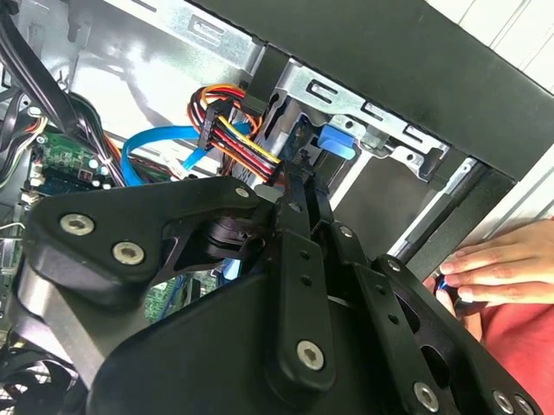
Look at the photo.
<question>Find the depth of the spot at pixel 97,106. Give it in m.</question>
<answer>about 0.290 m</answer>
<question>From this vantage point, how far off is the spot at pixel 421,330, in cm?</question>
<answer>about 10.0 cm</answer>
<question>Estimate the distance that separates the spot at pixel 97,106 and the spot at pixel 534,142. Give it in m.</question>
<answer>about 0.305 m</answer>
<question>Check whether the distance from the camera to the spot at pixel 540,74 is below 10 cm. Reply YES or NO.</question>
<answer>NO</answer>
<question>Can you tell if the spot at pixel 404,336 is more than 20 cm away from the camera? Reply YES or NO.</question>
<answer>NO</answer>
